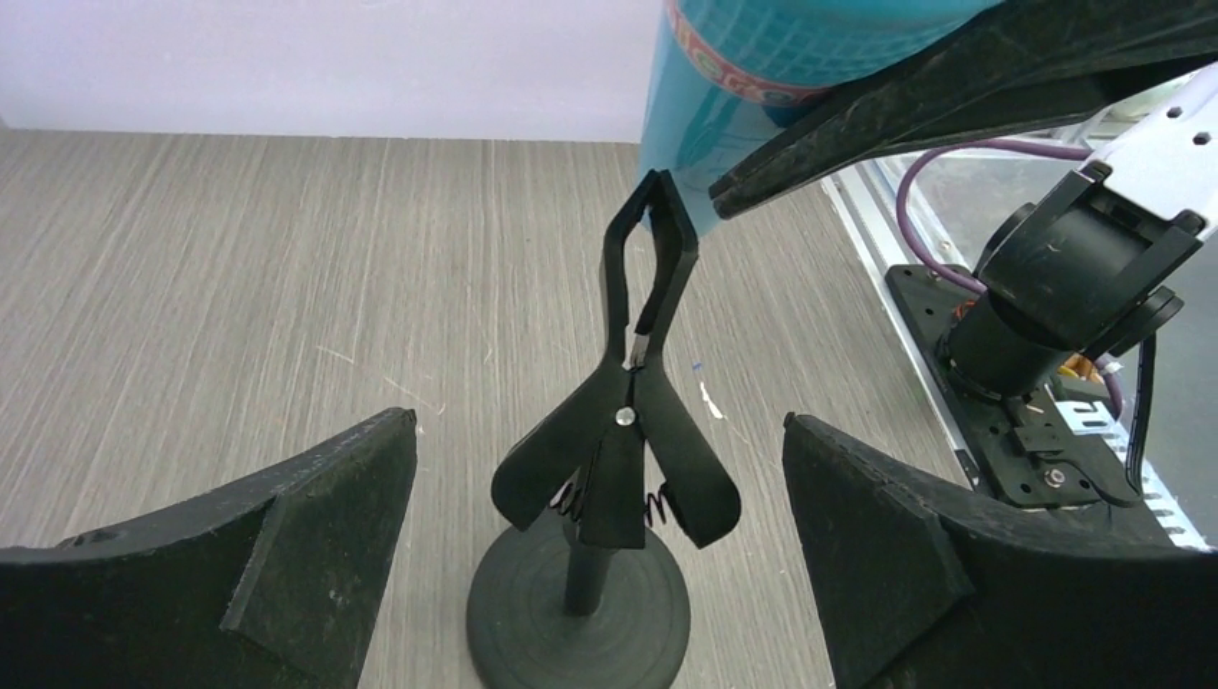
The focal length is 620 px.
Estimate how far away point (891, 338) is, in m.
0.45
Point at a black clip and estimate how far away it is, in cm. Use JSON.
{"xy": [624, 409], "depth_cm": 12.4}
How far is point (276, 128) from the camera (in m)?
0.54
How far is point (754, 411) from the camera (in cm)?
39.5
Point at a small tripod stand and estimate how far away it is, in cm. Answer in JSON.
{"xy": [589, 632], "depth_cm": 29.0}
